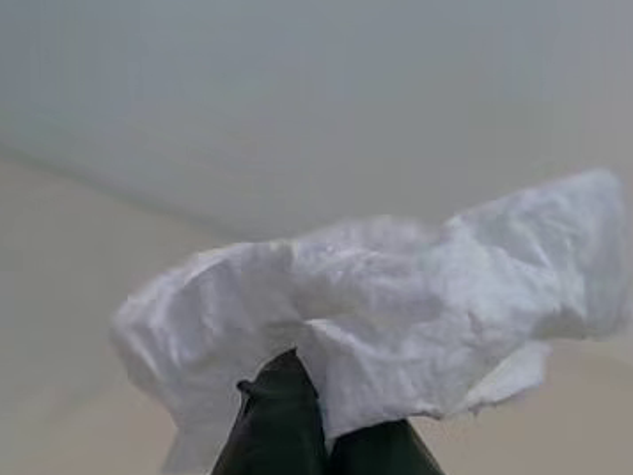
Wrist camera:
### Determine the distance from the spot at pixel (328,403) to the crumpled white tissue at pixel (383,311).
roughly 14 mm

### Estimate the real-world distance between the spot at pixel (188,45) and the spot at pixel (11,64).
roughly 210 mm

### Am I right that the crumpled white tissue at pixel (383,311) is closer to the camera than the spot at pixel (11,64), or not?
yes

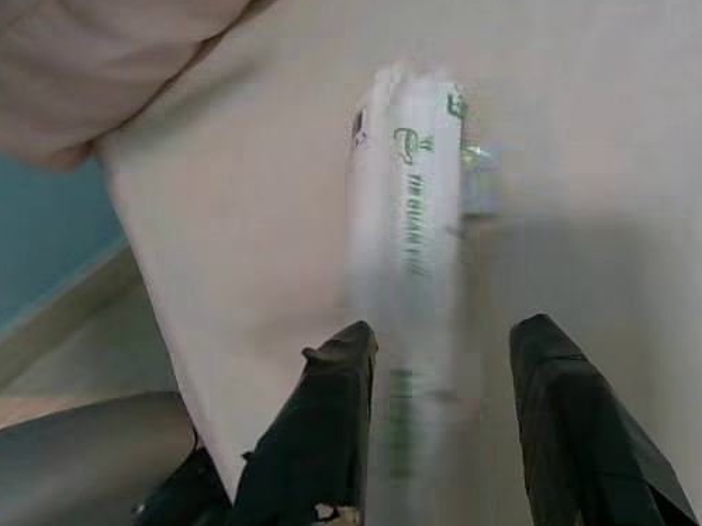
### Determine the distance from the spot at pixel (360,190) to the tube at pixel (404,229).
roughly 18 mm

### Estimate the real-world distance between the spot at pixel (567,498) and the spot at pixel (100,364).
roughly 926 mm

### Am I right that the spot at pixel (277,128) is closer to the camera than the spot at pixel (360,190), or not?
no

